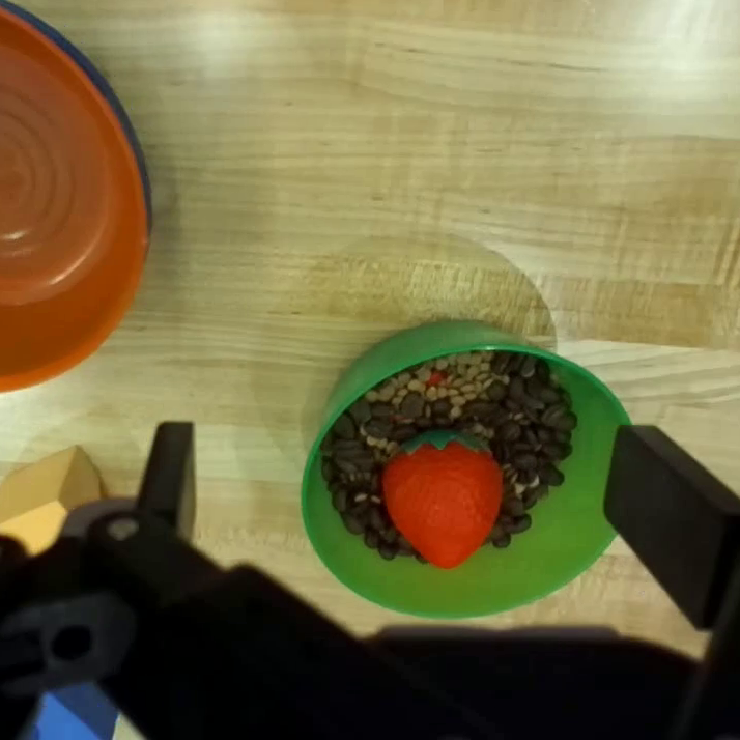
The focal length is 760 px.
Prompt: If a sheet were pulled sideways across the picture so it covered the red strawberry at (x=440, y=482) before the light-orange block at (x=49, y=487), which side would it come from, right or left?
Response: right

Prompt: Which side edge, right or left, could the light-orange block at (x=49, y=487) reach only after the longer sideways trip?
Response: right

